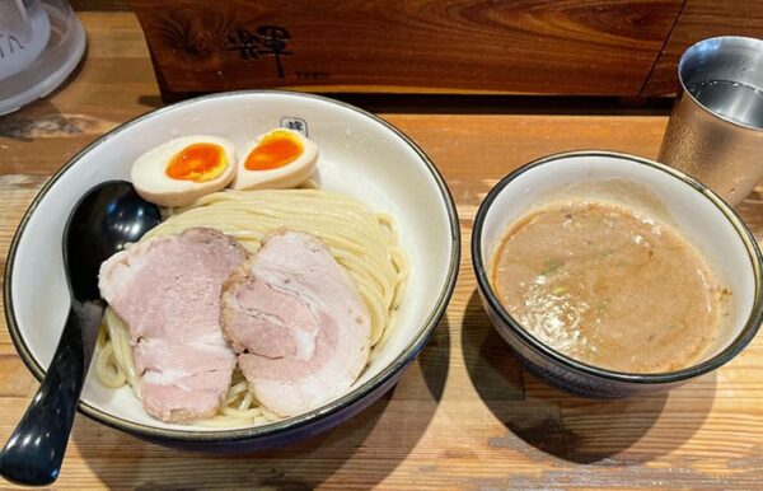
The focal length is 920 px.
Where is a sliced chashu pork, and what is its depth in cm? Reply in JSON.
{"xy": [176, 319], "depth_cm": 44.8}
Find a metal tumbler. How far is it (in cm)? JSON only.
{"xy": [719, 116], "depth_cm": 49.9}
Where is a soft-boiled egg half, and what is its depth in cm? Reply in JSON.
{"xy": [185, 169], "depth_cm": 51.1}
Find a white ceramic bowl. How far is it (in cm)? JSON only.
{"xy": [650, 201], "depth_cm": 48.6}
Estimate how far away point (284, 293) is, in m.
0.45
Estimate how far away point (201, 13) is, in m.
0.56
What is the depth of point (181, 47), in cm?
57.8
